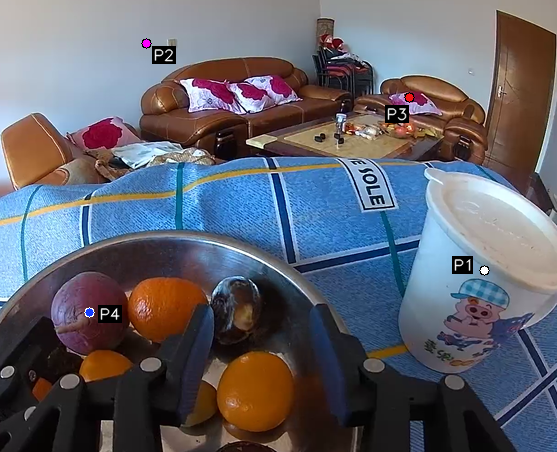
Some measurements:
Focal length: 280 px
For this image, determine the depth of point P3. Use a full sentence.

In this image, the depth of point P3 is roughly 2.684 m.

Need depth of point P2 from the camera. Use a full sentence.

Along the camera's viewing axis, point P2 is 1.931 m out.

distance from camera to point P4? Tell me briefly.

The camera is separated from point P4 by 0.122 m.

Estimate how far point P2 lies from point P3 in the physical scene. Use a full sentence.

The 3D distance between point P3 and point P2 comes to 2.755 m.

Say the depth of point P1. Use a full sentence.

The image puts point P1 at a depth of 0.092 m.

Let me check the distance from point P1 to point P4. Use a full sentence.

The straight-line distance between point P1 and point P4 is 0.192 m.

